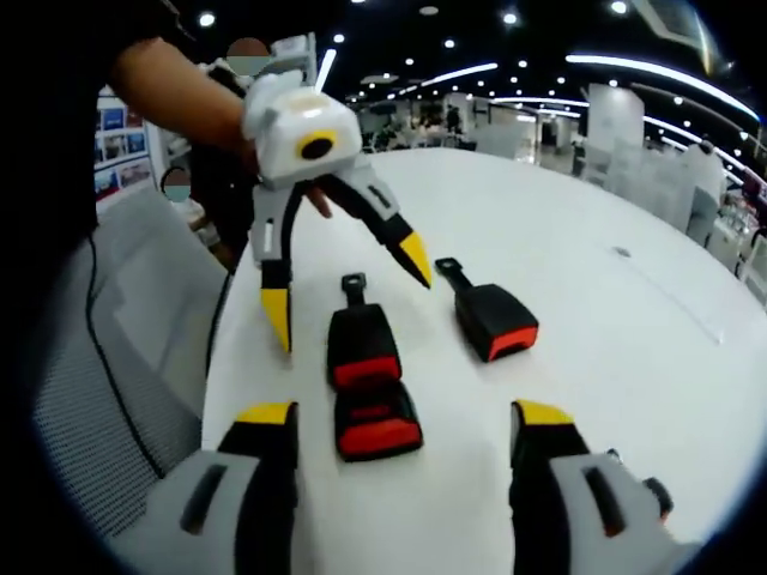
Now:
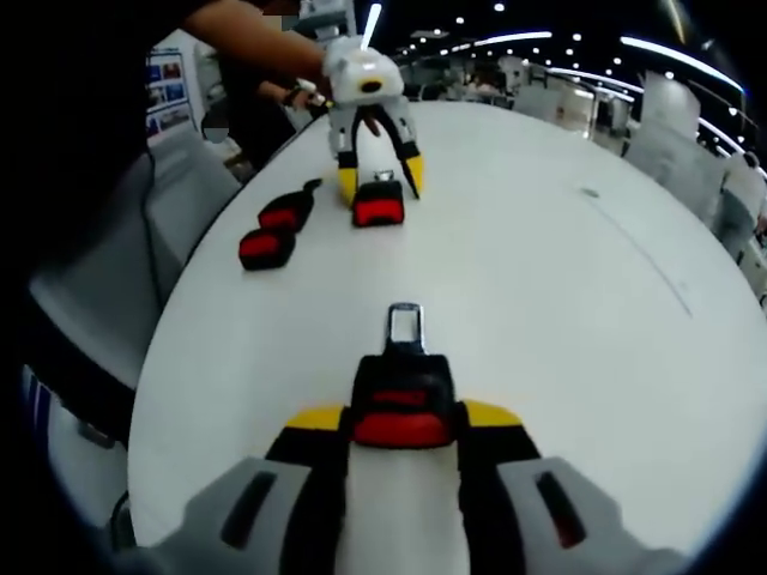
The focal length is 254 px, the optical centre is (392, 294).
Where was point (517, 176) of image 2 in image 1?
[562, 248]
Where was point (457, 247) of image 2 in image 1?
[584, 364]
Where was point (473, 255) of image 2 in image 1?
[600, 369]
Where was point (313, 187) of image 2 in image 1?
[357, 287]
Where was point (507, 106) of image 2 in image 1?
[460, 145]
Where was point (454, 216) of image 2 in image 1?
[558, 321]
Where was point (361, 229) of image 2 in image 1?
[481, 362]
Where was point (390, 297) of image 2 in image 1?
hidden
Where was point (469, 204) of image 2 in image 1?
[557, 300]
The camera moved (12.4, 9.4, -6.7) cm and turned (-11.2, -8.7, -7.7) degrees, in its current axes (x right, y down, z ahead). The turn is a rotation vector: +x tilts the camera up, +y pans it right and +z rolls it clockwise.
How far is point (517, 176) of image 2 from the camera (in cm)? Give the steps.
In image 1: (562, 248)
Lens distortion: too large to triangulate
Depth by eye ~ 32.9 cm
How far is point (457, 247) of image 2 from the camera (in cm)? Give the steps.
In image 1: (584, 364)
Lens distortion: too large to triangulate
Depth by eye ~ 21.7 cm
